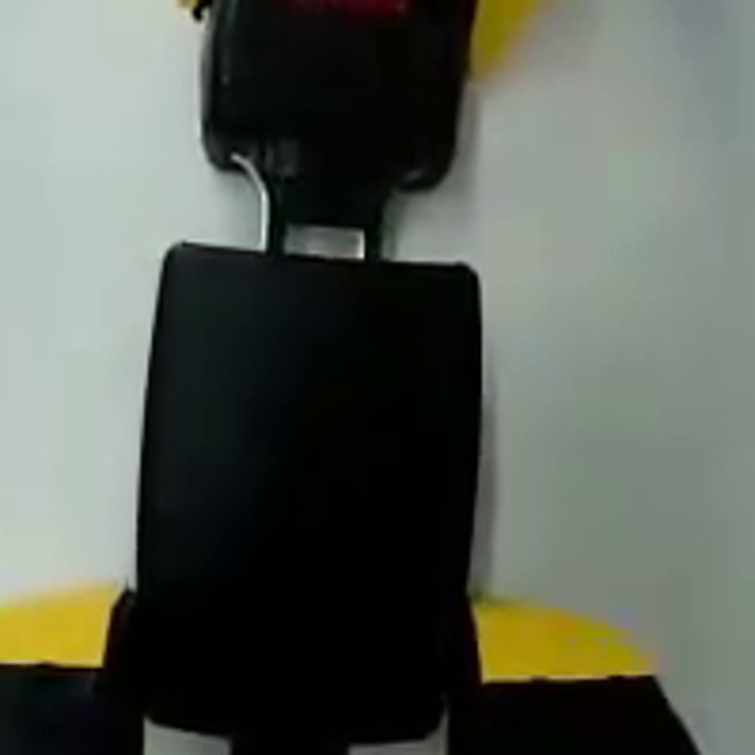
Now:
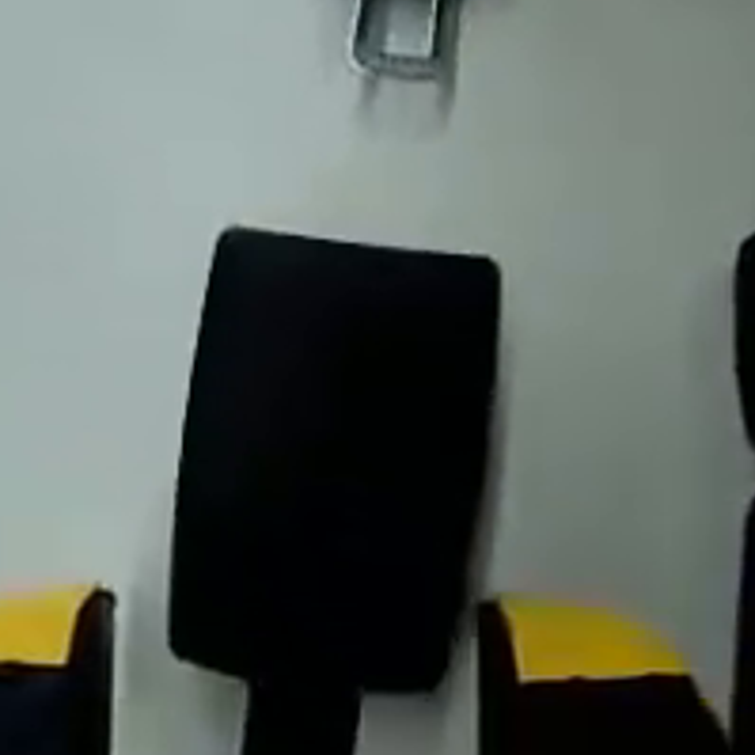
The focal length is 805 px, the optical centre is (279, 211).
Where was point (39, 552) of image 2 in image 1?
out of view
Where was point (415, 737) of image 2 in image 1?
out of view
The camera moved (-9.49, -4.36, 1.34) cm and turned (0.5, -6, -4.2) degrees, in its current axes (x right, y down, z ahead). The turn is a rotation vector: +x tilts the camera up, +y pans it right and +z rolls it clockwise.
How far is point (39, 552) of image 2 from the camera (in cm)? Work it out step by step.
In image 1: out of view, so can't triangulate
Depth by eye ≈ 13.8 cm
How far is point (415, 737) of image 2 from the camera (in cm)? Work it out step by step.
In image 1: out of view, so can't triangulate
Depth by eye ≈ 12.0 cm
